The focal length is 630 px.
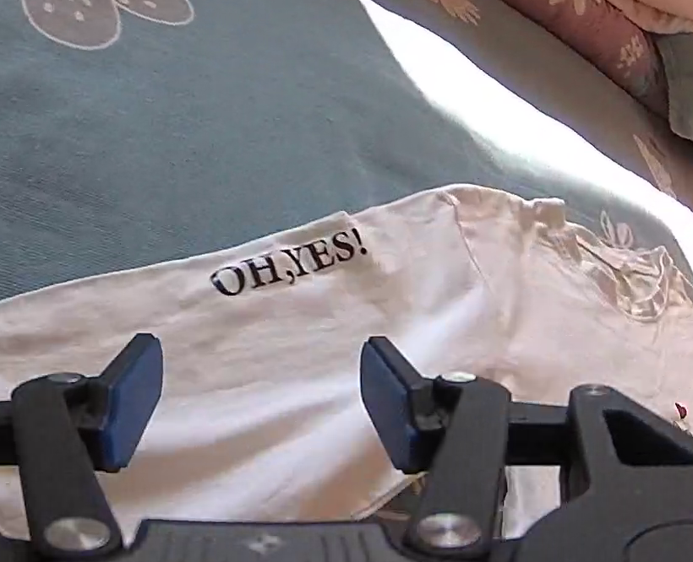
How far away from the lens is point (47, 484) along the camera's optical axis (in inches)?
2.69

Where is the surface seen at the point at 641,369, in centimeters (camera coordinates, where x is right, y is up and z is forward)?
(23.2, -7.4, 45.3)

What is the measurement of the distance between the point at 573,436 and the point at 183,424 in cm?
15.7

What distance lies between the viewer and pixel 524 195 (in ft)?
1.605

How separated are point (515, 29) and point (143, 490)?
2.521ft

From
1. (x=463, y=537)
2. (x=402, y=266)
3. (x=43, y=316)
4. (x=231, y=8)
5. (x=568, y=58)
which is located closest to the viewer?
(x=463, y=537)

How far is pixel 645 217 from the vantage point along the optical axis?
63.4cm

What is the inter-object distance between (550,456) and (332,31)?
421 millimetres

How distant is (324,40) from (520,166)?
196mm

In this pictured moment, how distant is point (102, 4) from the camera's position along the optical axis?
324 mm

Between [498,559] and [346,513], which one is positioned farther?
[346,513]

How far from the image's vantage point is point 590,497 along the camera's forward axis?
0.068m

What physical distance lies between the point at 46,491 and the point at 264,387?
6.96 inches

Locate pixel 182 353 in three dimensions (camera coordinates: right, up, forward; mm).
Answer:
(-61, -28, 231)

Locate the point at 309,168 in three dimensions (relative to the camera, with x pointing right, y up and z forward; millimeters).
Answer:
(-20, 62, 344)

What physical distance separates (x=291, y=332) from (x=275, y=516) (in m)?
0.082

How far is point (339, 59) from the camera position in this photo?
1.433 feet

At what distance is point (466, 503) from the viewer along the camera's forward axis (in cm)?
7.1

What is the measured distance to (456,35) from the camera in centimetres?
61.0

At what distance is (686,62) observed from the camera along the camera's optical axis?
3.035 feet

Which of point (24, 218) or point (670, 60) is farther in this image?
point (670, 60)

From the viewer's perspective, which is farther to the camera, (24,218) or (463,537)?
(24,218)

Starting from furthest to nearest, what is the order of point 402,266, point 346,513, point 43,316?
point 402,266 → point 346,513 → point 43,316
